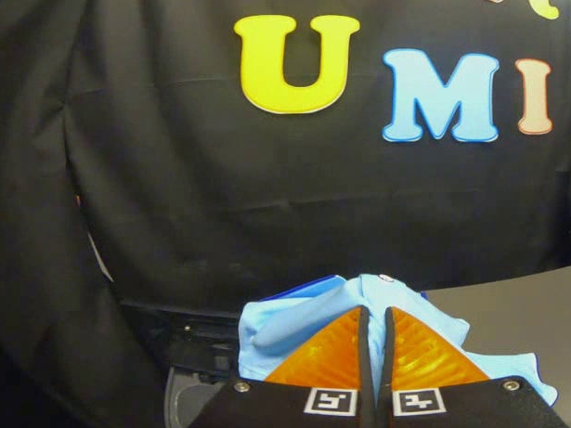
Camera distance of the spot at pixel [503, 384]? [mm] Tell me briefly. 57mm, roughly.
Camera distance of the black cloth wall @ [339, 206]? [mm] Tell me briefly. 854mm, roughly.
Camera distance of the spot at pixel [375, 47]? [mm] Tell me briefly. 678mm, roughly.
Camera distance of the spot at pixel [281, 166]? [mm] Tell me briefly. 812mm, roughly.
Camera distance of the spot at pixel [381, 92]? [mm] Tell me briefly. 732mm, roughly.
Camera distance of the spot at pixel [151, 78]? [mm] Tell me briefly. 646mm, roughly.
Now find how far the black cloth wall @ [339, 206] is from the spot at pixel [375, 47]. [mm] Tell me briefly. Roughly 523mm in a straight line.
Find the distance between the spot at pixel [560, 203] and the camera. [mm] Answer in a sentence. The camera is 808mm from the spot at pixel [560, 203].
